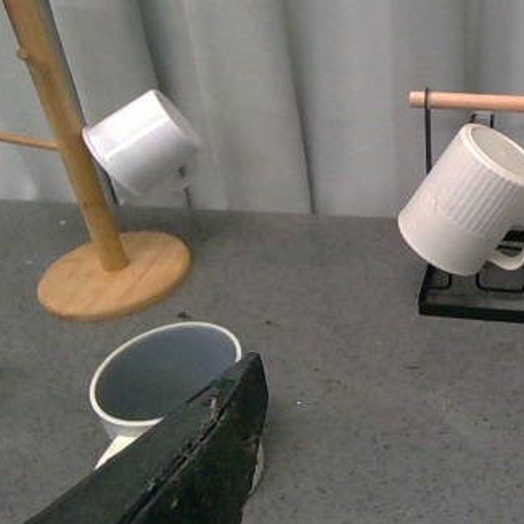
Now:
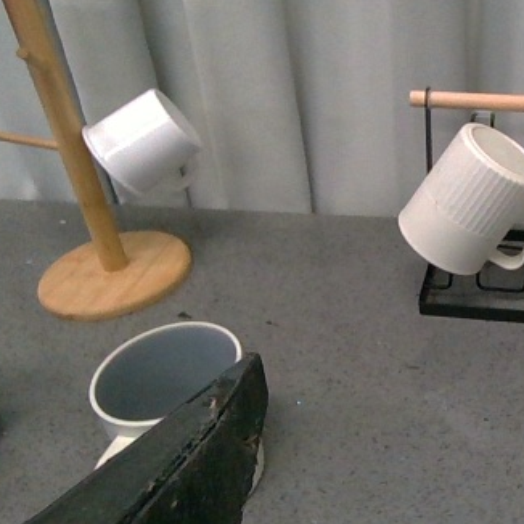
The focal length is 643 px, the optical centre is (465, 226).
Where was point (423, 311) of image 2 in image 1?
[422, 311]
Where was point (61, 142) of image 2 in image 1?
[62, 143]
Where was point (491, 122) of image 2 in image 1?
[490, 123]
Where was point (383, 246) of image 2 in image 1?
[382, 247]
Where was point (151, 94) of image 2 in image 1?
[151, 94]
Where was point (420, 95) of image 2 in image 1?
[419, 96]
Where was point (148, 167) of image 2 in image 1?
[148, 168]
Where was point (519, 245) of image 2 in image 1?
[519, 245]
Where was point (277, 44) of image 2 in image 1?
[277, 45]
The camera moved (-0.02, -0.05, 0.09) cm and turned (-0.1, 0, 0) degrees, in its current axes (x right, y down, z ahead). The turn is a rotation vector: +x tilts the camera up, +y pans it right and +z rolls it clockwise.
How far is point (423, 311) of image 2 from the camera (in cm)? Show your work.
Same point in image 1: (422, 311)
Lens distortion: small
With the camera's turn undone = (422, 311) rotated by (0.1, 0, 0) degrees = (422, 310)
Disparity in x = 422 - 423 = -1 px, too small to triangulate
Depth: about 55.5 cm
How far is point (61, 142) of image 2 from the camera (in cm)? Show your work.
Same point in image 1: (62, 143)
Lens distortion: small
With the camera's turn undone = (62, 143) rotated by (0.1, 0, 0) degrees = (62, 142)
Disparity in x = 62 - 61 = 1 px, too small to triangulate
Depth: about 51.8 cm
